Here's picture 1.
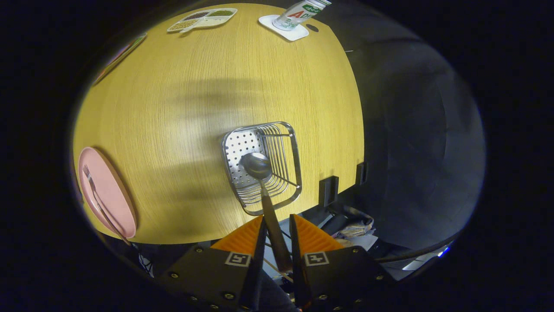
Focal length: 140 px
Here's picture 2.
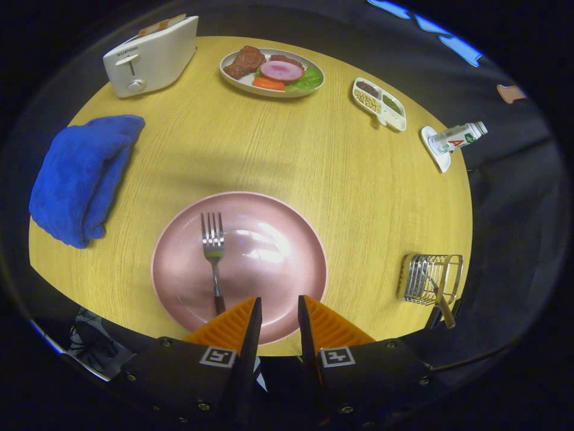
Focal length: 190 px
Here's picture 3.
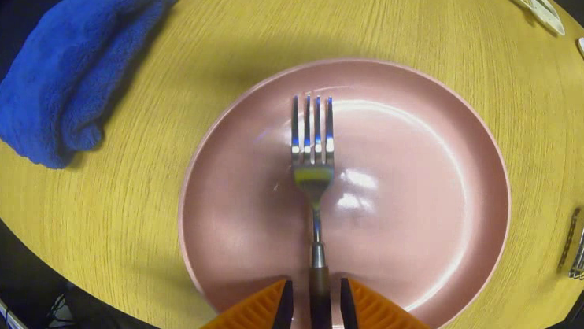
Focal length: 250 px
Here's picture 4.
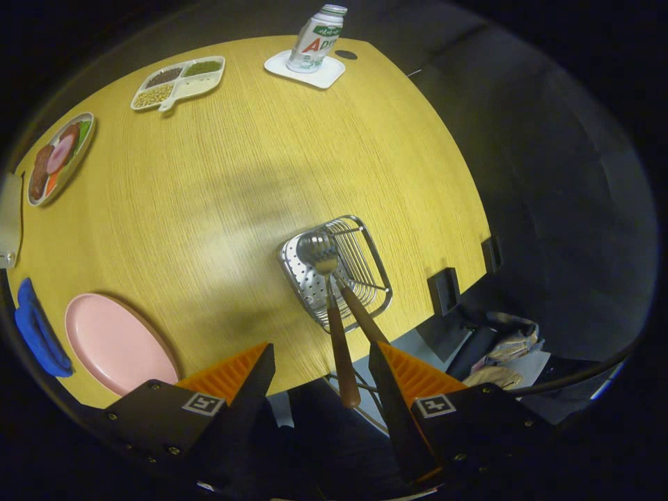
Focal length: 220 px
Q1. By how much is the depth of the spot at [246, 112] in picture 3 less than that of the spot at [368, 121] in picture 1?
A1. 347mm.

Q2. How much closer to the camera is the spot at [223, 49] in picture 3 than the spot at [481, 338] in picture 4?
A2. 782mm.

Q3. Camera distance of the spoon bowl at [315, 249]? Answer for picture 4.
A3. 264mm.

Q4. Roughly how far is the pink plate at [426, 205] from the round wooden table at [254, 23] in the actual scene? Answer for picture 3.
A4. 201mm.

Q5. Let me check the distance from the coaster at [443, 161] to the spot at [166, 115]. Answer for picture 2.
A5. 682mm.

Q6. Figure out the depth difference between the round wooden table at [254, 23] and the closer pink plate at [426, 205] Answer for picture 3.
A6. 23mm.

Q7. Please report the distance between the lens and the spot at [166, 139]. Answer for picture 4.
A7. 214mm.

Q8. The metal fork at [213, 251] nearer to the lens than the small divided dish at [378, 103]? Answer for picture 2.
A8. Yep.

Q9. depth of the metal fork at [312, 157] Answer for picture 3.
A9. 146mm.

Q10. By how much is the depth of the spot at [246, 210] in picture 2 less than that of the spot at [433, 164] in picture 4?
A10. 158mm.

